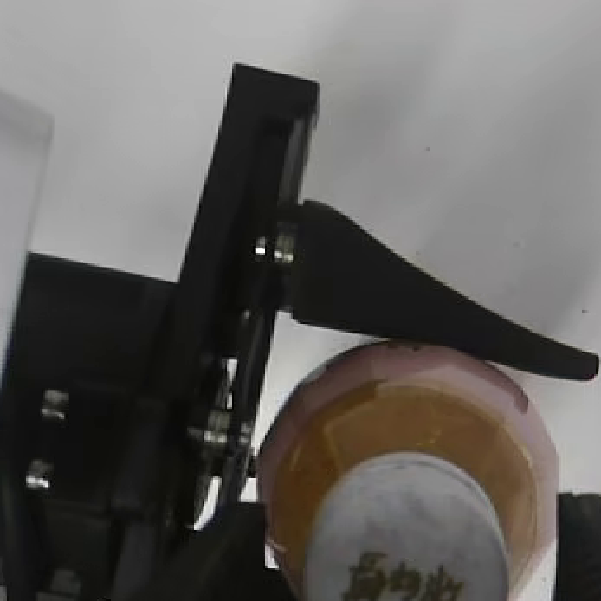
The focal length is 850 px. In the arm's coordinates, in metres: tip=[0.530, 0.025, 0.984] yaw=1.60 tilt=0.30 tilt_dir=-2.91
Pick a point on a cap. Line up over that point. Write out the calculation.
Cap: pixel (404, 567)
Where the gripper would land: (411, 562)
Offset right in the picture ≈ -0.001 m
Offset up in the picture ≈ 0.001 m
Picture right, in the arm's axes = (cos(yaw), sin(yaw)) = (cos(1.60), sin(1.60)) = (-0.029, 1.000)
Picture up, in the arm's axes = (-sin(yaw), cos(yaw)) = (-1.000, -0.029)
Move = offset right · picture right + offset up · picture up = -0.001 · (-0.029, 1.000) + 0.001 · (-1.000, -0.029) = (-0.001, -0.001) m
Goal = tip + move = (0.530, 0.025) + (-0.001, -0.001) = (0.529, 0.024) m
Distance to move = √((-0.001)² + (-0.001)²) = 0.001 m
Lined up to begin with (within 0.02 m)? 0.001 < 0.02, so yes
